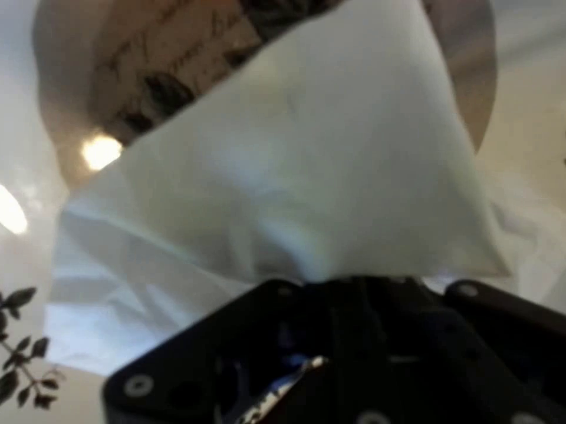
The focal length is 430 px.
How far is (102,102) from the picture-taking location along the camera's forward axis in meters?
0.137

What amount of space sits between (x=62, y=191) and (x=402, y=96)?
0.387 ft

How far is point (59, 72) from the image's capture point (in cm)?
13.1

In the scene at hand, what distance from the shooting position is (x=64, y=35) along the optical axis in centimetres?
12.7

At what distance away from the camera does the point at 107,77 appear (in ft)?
0.438

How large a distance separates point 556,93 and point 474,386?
0.111 m

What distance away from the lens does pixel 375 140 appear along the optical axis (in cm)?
13.6

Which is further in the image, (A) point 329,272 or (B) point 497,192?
(B) point 497,192

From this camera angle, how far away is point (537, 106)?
0.148 metres

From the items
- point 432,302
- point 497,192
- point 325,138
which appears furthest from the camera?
point 497,192

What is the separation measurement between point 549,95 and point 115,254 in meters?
0.155

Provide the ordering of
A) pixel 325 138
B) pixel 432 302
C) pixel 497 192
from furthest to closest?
pixel 497 192, pixel 325 138, pixel 432 302

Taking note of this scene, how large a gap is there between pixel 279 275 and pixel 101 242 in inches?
2.45

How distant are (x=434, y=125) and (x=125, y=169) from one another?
101mm

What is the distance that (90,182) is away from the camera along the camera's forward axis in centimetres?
14.5

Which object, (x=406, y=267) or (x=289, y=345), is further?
(x=406, y=267)

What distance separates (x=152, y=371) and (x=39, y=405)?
0.105 m

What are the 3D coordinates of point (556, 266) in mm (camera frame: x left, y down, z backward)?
(-97, 19, -157)

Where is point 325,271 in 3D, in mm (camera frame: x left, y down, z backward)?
(-14, 20, -142)

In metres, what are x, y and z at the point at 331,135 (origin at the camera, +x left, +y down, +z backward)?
(-0.015, -0.024, -0.137)

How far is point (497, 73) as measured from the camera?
14.5 centimetres

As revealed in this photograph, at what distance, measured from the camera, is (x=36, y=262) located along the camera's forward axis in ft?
0.511

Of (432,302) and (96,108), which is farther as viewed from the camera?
(96,108)
